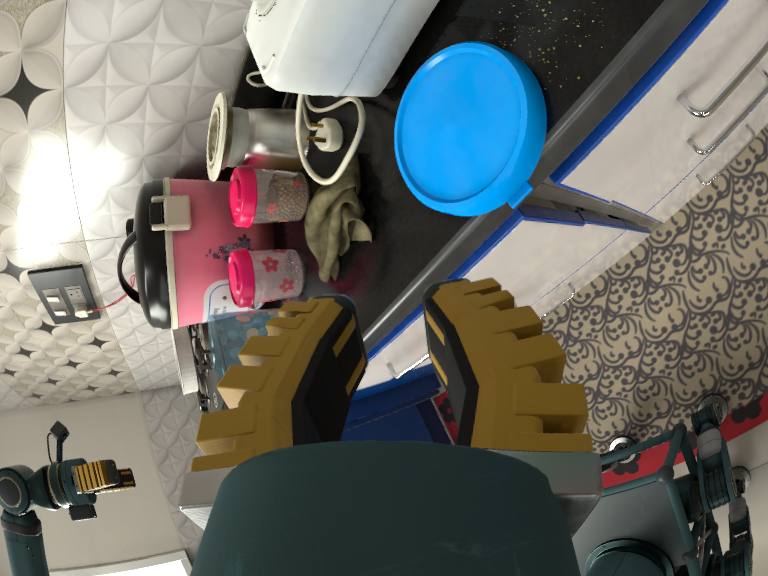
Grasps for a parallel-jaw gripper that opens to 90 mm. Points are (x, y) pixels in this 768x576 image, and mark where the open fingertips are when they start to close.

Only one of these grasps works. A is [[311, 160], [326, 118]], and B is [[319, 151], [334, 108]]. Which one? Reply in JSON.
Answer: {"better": "B", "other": "misses"}

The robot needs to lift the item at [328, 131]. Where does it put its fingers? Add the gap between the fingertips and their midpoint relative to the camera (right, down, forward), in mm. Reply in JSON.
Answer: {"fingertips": [[320, 153], [338, 112]], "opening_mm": 61, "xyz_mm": [-67, -190, 399]}

